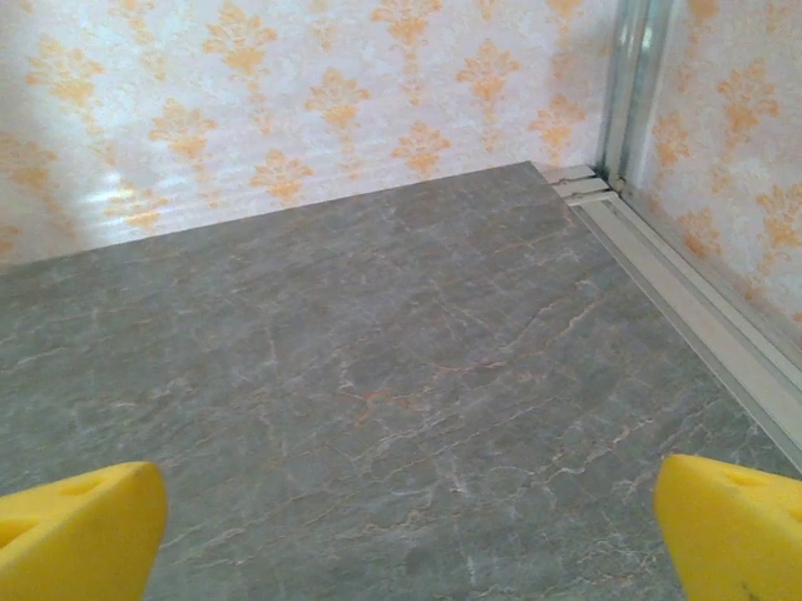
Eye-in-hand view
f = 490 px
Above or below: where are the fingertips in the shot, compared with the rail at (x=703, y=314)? Below.
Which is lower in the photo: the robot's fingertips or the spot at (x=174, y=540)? The spot at (x=174, y=540).
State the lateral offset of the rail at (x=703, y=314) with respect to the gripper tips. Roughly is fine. Right 21 cm.
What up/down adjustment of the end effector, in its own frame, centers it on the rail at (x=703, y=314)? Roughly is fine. Down 9 cm.
